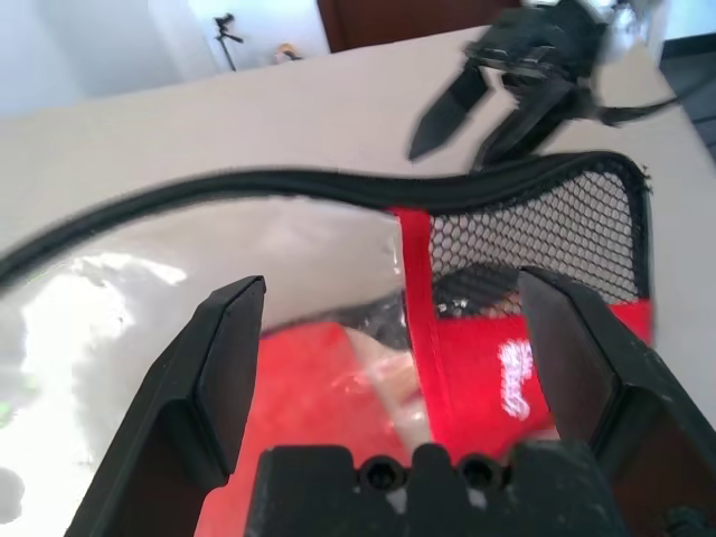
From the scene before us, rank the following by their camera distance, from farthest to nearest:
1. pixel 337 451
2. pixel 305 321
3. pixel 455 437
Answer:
pixel 305 321
pixel 455 437
pixel 337 451

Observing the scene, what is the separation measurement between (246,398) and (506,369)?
160 millimetres

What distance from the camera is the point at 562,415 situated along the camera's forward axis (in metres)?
0.095

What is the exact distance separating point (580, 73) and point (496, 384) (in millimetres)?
175

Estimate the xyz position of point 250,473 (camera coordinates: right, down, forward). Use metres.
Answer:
(-0.060, 0.112, 0.243)

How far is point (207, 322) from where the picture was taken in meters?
0.092

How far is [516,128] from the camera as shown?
0.795 feet

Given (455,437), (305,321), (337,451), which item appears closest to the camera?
(337,451)

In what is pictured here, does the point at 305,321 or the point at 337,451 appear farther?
the point at 305,321

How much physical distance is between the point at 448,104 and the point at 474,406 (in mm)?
209

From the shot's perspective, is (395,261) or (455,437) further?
(395,261)

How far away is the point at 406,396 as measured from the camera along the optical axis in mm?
251

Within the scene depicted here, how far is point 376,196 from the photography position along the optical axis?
0.190m

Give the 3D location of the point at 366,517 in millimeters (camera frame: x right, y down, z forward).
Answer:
(1, 32, 57)

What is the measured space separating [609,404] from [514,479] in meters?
0.028

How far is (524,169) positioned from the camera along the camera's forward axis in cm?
20.5

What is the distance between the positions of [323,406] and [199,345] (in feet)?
0.608

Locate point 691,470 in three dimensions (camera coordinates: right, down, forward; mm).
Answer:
(49, 29, 64)

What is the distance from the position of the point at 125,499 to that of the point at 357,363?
216 millimetres

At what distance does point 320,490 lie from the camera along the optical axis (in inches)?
2.37

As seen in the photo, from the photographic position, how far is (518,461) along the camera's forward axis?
2.52 inches

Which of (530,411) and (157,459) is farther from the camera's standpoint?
(530,411)

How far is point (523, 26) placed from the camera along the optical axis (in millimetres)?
261
